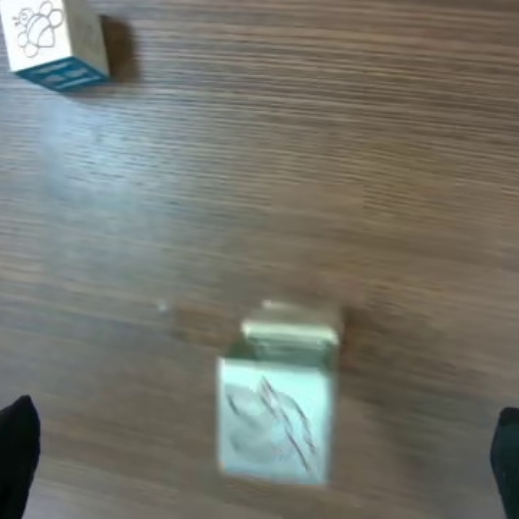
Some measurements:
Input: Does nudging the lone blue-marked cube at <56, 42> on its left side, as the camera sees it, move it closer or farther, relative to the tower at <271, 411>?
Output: closer
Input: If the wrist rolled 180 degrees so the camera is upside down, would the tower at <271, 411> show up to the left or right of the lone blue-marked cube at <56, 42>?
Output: left
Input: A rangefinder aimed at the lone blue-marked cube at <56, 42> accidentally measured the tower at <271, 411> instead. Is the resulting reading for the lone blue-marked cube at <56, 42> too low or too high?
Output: too low
